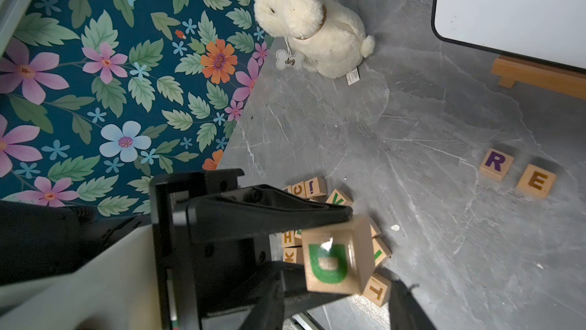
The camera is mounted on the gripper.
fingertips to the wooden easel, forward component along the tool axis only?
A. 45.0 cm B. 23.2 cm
B

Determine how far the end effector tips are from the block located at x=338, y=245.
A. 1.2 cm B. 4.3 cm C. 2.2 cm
C

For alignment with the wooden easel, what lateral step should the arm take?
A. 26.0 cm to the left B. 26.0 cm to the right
B

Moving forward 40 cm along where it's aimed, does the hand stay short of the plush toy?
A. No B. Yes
A

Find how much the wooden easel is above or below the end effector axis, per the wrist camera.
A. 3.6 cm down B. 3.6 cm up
B

